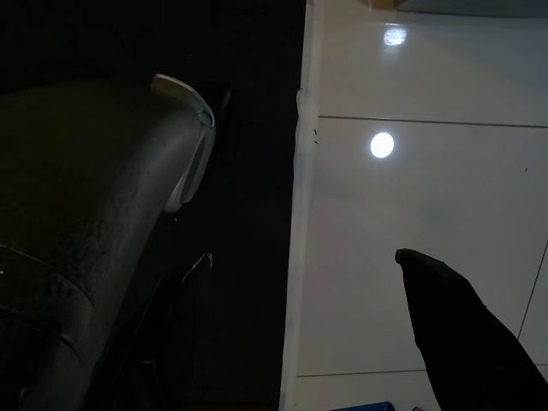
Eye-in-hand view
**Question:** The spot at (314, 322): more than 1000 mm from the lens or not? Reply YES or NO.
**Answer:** NO

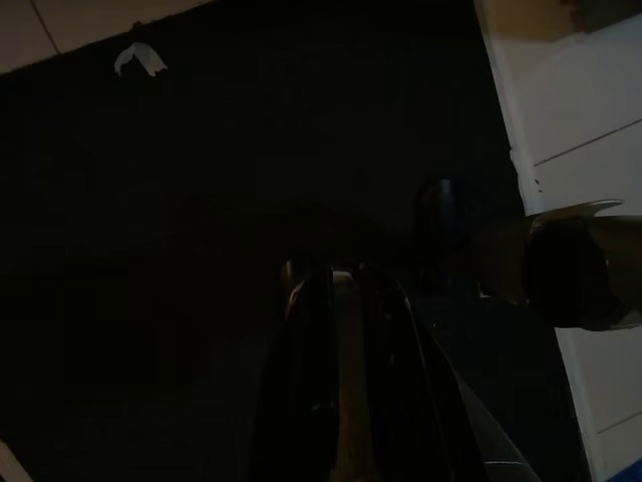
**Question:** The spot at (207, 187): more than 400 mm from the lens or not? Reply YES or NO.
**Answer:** YES

